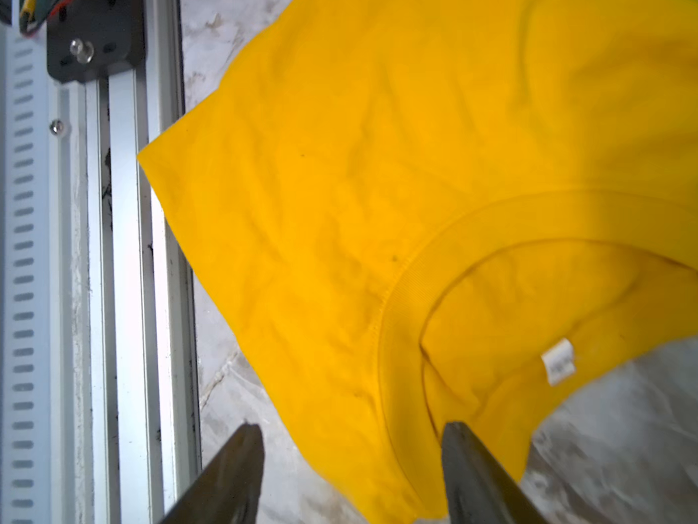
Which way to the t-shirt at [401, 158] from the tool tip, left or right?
Right.
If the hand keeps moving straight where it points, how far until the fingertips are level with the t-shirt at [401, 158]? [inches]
4.2 in.
